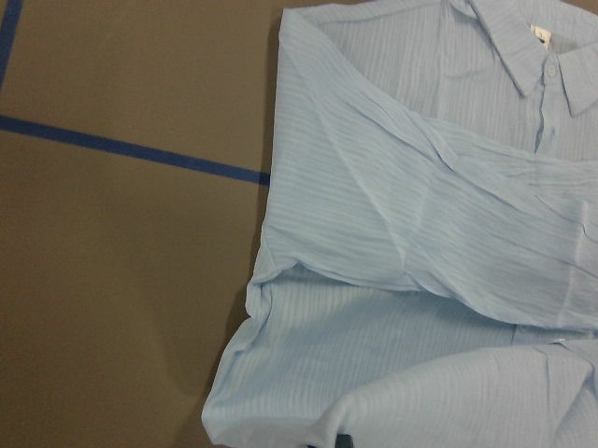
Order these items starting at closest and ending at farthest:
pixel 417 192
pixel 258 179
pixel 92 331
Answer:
pixel 92 331
pixel 258 179
pixel 417 192

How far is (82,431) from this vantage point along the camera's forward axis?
29.8 centimetres

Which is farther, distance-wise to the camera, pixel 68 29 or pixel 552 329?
pixel 552 329

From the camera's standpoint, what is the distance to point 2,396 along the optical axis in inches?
11.31

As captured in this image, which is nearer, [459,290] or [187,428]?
[187,428]

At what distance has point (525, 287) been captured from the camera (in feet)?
1.331

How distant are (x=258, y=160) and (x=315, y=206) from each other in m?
0.060

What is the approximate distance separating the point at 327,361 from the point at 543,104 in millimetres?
335

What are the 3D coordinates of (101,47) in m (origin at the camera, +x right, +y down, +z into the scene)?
(-0.149, -0.135, 0.326)

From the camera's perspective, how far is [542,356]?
0.263 meters

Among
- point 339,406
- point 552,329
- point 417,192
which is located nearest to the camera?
point 339,406

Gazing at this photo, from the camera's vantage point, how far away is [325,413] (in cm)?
18.0

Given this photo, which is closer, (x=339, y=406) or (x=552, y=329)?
(x=339, y=406)

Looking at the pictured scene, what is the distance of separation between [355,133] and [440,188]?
93 millimetres

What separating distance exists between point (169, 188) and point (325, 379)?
0.636 ft

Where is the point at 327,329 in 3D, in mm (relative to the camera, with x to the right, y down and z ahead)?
(23, 83, 350)

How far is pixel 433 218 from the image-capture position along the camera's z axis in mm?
384

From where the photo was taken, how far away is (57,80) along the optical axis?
0.314 metres

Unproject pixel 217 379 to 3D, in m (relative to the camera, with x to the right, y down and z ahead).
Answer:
(-0.061, 0.113, 0.322)

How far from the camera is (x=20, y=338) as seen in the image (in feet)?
0.963

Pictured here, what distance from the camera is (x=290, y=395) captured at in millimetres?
339

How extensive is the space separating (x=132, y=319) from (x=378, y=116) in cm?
26.1

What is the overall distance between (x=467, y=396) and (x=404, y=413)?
4.8 cm
